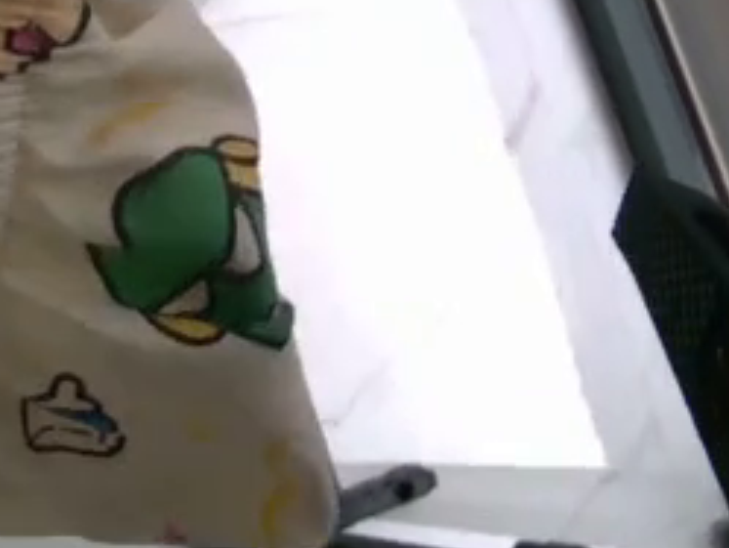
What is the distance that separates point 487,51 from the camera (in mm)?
1325

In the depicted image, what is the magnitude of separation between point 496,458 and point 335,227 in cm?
35.1

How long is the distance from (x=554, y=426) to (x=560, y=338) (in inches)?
4.45

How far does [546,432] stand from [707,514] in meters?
0.25

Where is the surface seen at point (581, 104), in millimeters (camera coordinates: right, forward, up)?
(291, 1375, 235)

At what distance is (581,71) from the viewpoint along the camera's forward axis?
4.533ft

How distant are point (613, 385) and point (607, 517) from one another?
0.17 meters

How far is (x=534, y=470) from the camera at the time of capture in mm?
1268

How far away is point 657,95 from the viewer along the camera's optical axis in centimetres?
136.5

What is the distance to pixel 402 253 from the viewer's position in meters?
1.24

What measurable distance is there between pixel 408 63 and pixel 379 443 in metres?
0.49

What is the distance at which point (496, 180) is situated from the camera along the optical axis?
1.30 metres

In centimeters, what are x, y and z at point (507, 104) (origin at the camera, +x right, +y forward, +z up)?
(18.7, 132.7, 22.9)

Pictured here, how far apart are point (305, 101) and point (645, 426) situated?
61.5cm

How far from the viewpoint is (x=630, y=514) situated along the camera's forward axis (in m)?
1.31

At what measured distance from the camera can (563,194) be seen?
1.34 metres

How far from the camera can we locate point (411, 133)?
1.26 metres

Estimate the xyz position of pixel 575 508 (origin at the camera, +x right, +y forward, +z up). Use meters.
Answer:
(0.257, 1.282, -0.293)
